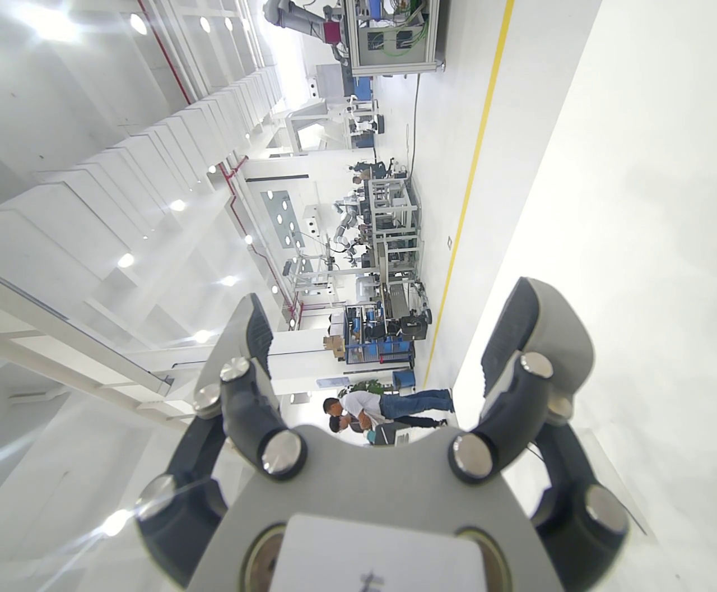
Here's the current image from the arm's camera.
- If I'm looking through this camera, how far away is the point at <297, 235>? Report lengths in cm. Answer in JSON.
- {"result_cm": 608.0}
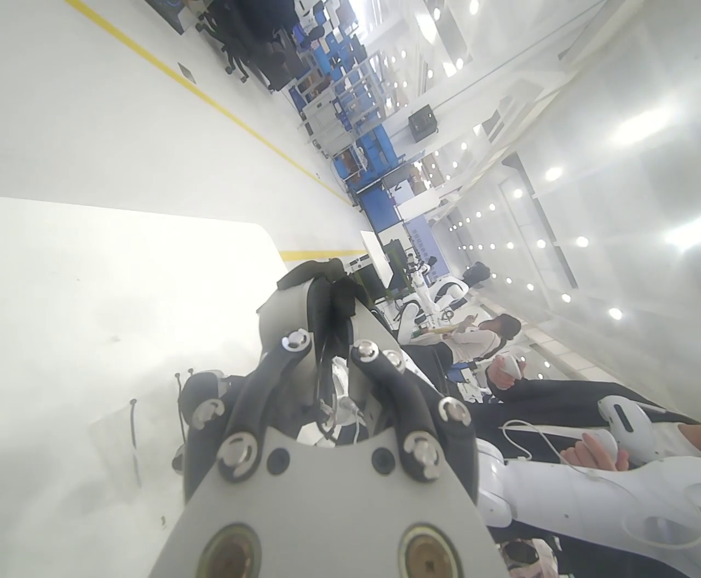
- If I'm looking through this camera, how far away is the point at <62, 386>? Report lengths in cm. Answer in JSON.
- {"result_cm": 24.3}
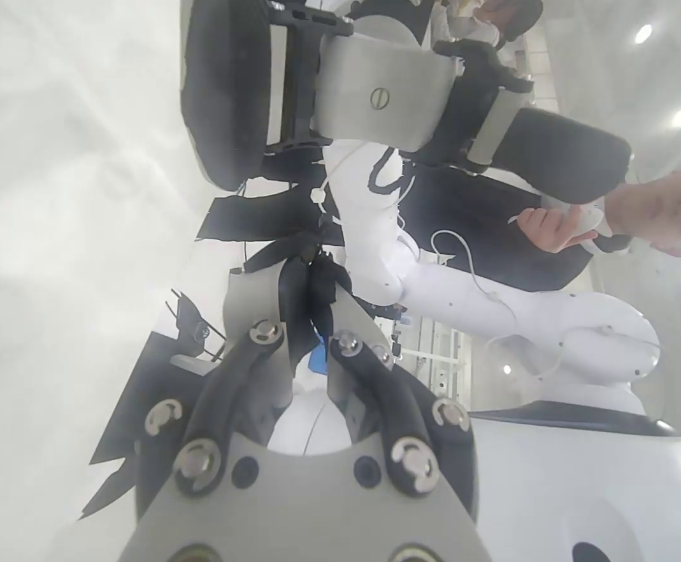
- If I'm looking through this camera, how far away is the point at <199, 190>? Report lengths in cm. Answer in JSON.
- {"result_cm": 40.5}
